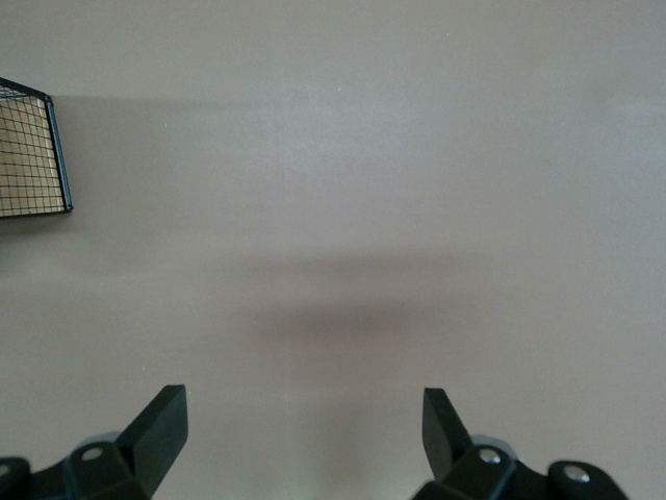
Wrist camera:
<question>Estimate the camera's range to the point at (200, 328).
a) 197 cm
b) 88 cm
c) 59 cm
d) 132 cm</question>
<answer>c) 59 cm</answer>
<question>depth from camera for the point at (152, 35)
a) 52 cm
b) 28 cm</question>
<answer>a) 52 cm</answer>
<question>What's the range from the camera to the point at (156, 101)?
a) 54 cm
b) 33 cm</question>
<answer>a) 54 cm</answer>
